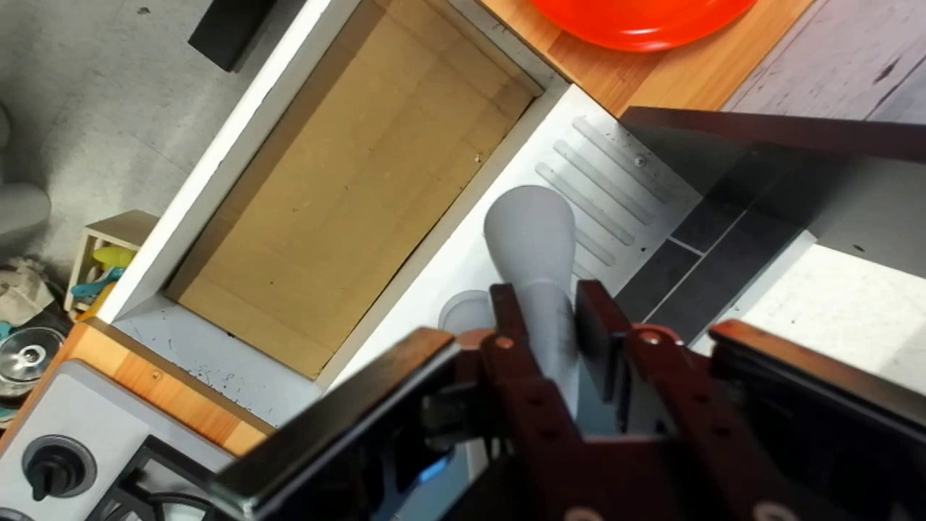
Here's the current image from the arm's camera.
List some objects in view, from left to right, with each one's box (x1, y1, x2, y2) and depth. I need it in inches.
silver pot lid: [0, 327, 64, 382], 31.2 in
white gas stove: [0, 361, 233, 521], 14.2 in
open white drawer: [98, 0, 700, 425], 13.4 in
black rectangular object: [188, 0, 276, 72], 30.2 in
black rectangular object: [614, 241, 700, 323], 12.9 in
black rectangular object: [648, 211, 800, 342], 10.7 in

